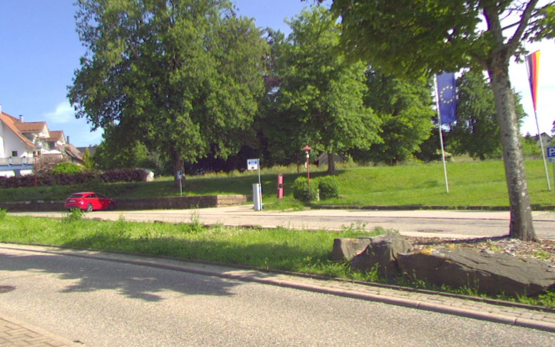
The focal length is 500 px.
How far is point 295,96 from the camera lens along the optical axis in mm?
44405

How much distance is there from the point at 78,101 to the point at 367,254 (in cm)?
3990

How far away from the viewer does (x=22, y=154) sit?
7548 centimetres

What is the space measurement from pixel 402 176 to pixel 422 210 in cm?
1441

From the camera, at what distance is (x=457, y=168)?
4425 centimetres

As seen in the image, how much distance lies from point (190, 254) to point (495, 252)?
16.8 feet

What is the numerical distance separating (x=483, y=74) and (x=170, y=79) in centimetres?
3478

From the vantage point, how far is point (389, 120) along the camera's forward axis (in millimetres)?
56032

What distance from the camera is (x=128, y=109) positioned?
40761 millimetres

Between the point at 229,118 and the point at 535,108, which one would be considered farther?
the point at 229,118

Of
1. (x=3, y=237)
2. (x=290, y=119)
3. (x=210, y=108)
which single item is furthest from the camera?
(x=290, y=119)

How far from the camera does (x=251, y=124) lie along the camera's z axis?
39.0 meters

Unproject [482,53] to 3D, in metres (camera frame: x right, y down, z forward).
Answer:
(3.11, -1.78, 8.05)

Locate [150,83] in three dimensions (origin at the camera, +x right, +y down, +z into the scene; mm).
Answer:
(-9550, -6592, 36671)

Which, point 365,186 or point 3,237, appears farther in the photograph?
point 365,186

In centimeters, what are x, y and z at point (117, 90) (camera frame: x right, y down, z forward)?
(-1265, -641, 3834)

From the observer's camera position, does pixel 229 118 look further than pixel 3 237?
Yes

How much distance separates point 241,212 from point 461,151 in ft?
183

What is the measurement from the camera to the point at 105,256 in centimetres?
1019

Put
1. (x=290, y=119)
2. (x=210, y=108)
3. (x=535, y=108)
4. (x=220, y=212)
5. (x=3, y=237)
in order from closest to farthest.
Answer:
1. (x=3, y=237)
2. (x=535, y=108)
3. (x=220, y=212)
4. (x=210, y=108)
5. (x=290, y=119)

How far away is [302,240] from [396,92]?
161 feet

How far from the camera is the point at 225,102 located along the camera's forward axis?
35.8m

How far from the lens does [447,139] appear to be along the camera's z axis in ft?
268
